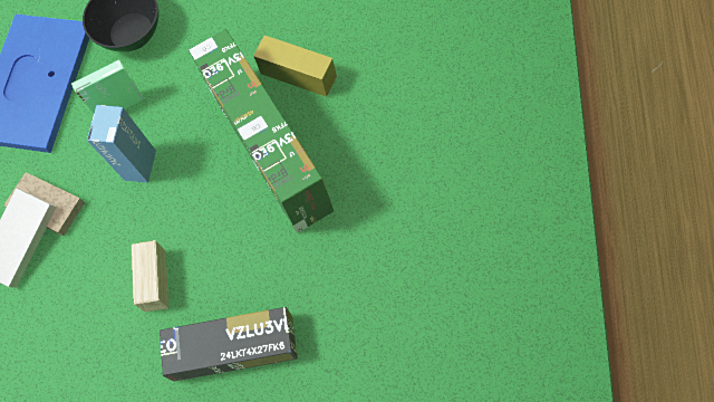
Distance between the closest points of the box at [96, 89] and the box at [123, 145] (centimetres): 5.0 centimeters
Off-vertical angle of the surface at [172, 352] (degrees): 90°
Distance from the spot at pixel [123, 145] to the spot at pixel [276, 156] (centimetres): 15.7 centimeters
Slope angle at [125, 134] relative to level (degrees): 90°
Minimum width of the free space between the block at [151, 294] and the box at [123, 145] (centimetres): 7.9 centimeters
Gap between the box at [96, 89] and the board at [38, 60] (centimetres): 3.8 centimeters
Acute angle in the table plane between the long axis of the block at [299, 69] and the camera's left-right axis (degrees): 24°
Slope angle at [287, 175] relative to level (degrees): 0°
